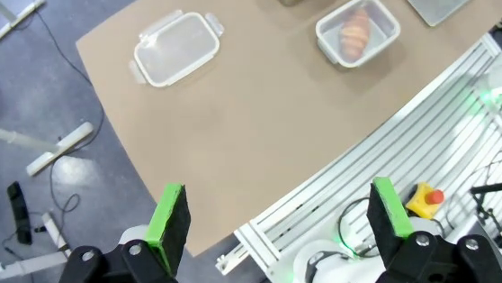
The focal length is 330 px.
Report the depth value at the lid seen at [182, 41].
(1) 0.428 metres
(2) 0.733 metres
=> (2)
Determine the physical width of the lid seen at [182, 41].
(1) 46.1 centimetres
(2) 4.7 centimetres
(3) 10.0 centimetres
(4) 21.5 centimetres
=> (4)
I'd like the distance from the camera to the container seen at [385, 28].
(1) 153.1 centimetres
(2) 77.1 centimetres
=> (2)
